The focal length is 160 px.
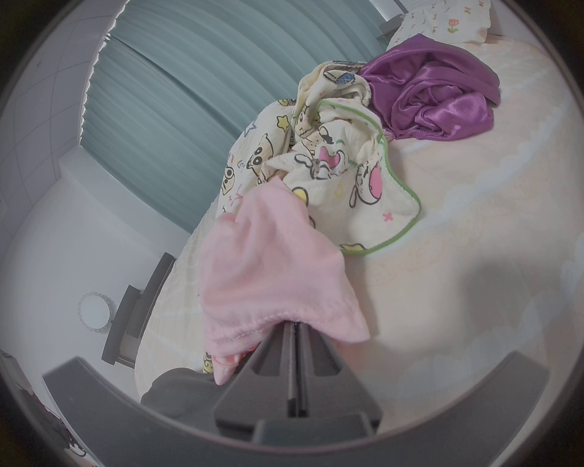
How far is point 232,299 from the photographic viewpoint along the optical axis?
0.083 metres

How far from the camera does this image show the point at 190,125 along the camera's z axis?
1.112m

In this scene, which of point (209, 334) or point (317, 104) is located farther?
point (317, 104)

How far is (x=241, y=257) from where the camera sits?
0.092 meters

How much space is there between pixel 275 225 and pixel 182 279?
1.700ft

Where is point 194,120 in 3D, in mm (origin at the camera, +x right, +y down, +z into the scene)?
(-875, -1018, 1083)

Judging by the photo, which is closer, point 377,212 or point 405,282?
point 405,282

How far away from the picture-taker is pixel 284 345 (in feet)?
0.203

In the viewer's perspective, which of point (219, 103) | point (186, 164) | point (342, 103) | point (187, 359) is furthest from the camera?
point (186, 164)

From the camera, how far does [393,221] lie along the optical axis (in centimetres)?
8.6

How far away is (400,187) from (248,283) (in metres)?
0.103

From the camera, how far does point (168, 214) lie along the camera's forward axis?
1.906m

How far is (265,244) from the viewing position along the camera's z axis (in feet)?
0.300

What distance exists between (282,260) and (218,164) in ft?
5.476

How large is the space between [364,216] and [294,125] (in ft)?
0.425

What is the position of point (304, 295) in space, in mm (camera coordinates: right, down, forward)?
(7, 31, 76)

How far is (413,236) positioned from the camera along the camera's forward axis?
3.12 inches

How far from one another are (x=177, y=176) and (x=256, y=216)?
1994 mm

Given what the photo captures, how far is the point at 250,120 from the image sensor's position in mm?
1118

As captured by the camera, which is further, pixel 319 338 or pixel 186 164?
pixel 186 164

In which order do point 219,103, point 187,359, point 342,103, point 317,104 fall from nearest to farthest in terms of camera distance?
point 342,103, point 317,104, point 187,359, point 219,103

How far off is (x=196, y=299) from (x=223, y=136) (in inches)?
56.80

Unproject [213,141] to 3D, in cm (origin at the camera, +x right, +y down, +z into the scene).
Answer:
(-72.1, -85.1, 124.0)
